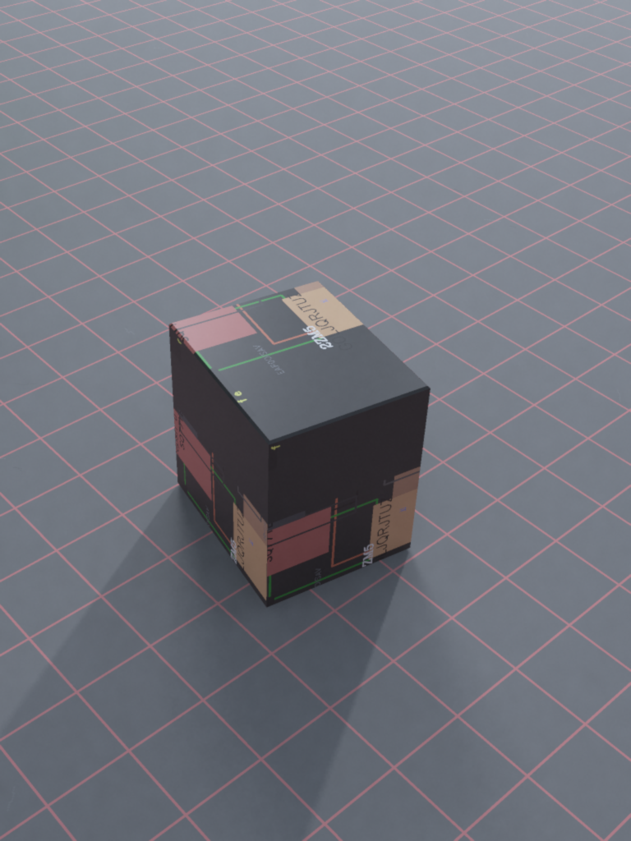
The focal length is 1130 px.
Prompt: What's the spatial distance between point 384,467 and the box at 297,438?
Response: 1.7 inches

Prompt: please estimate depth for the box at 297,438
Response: 13.4 inches

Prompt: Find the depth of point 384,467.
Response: 14.6 inches

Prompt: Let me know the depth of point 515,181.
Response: 24.6 inches

